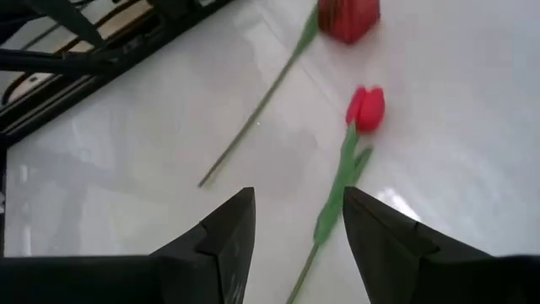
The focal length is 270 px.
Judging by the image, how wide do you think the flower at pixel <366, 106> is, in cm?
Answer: 3cm.
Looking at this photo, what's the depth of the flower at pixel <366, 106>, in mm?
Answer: 246mm.
